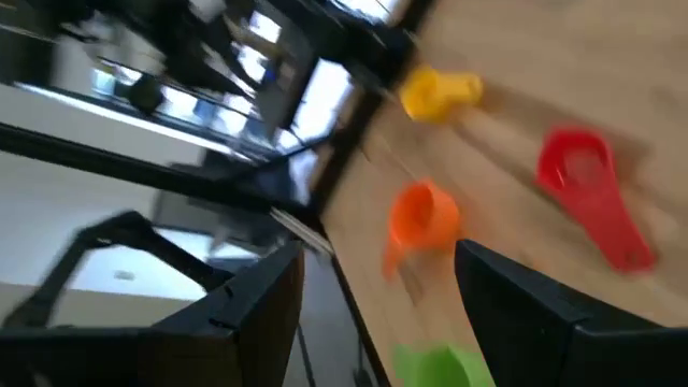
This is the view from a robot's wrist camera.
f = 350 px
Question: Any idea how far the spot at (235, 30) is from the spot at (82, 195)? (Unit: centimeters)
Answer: approximately 326.8 centimetres

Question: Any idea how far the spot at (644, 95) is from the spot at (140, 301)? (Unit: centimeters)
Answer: approximately 361.5 centimetres

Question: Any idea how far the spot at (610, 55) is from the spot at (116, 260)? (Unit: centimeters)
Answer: approximately 366.1 centimetres

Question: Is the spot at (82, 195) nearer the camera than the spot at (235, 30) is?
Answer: no

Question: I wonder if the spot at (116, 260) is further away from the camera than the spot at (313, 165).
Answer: yes

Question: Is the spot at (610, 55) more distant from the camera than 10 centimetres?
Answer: yes

